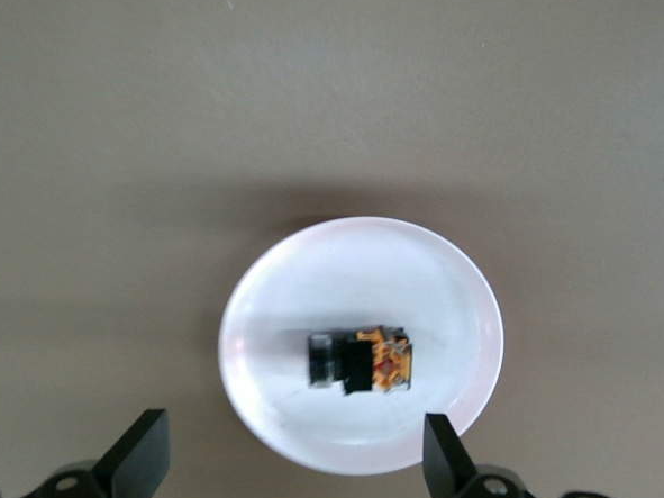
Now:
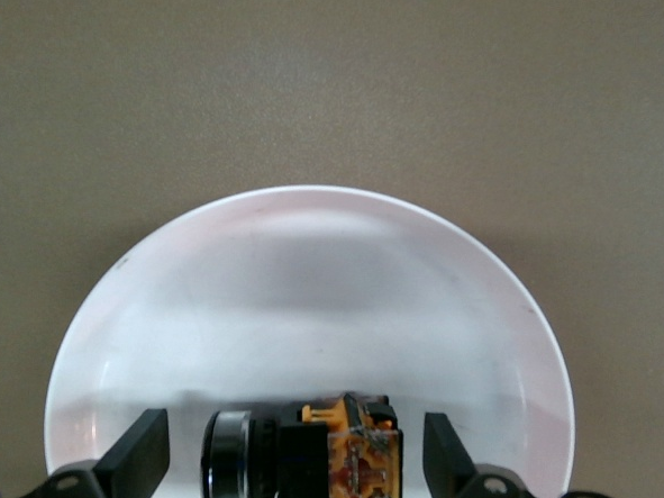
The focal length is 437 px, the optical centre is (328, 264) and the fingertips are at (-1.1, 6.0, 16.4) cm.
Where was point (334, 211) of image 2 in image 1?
[375, 228]
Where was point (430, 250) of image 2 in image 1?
[428, 248]
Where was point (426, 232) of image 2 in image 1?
[426, 239]
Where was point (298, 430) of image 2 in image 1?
[356, 344]
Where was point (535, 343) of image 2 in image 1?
[485, 299]
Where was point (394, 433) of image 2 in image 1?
[407, 345]
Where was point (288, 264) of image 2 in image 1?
[347, 255]
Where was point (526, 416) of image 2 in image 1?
[479, 338]
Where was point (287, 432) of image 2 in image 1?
[350, 345]
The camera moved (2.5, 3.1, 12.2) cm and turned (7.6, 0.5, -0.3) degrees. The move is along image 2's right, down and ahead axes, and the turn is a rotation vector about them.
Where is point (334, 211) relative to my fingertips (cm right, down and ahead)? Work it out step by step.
Match in image 1: (375, 228)
Lens distortion: small
With the camera's turn undone = (375, 228) rotated by (-7.6, -0.5, 0.3) degrees = (371, 286)
Parallax in y = 286 − 211 = 75 px
Pixels from centre = 286 − 264 = 22 px
Depth = (focal length × move down − pixels from centre × move ahead) ÷ parallax = (437 × 3.1 − 22 × 12.2) ÷ 75 = (1354.7 − 268.4) ÷ 75 = 1086.3 ÷ 75 = 14.5 cm
Right of the camera = (x − centre x) × depth ÷ focal length = (334 − 328) × 14.5 ÷ 437 = 0.2 cm
Down from the camera = (y − centre y) × depth ÷ focal length = (211 − 264) × 14.5 ÷ 437 = -1.8 cm
Offset = (right, down, depth) − fingertips = (0.2, -1.8, 14.5) − (-1.1, 6.0, 16.4) = (1.3, -7.8, -1.9) cm
Would the fingertips close on that exact spot? no
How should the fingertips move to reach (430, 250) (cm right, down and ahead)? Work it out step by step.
Match in image 1: (428, 248)
Lens distortion: small
With the camera's turn undone = (428, 248) rotated by (-7.6, -0.5, 0.3) degrees = (424, 307)
Parallax in y = 307 − 250 = 57 px
Pixels from centre = 307 − 264 = 43 px
Depth = (focal length × move down − pixels from centre × move ahead) ÷ parallax = (437 × 3.1 − 43 × 12.2) ÷ 57 = (1354.7 − 524.6) ÷ 57 = 830.1 ÷ 57 = 14.6 cm
Right of the camera = (x − centre x) × depth ÷ focal length = (430 − 328) × 14.6 ÷ 437 = 3.4 cm
Down from the camera = (y − centre y) × depth ÷ focal length = (250 − 264) × 14.6 ÷ 437 = -0.5 cm
Offset = (right, down, depth) − fingertips = (3.4, -0.5, 14.6) − (-1.1, 6.0, 16.4) = (4.5, -6.5, -1.8) cm
Would the fingertips close on that exact spot? no
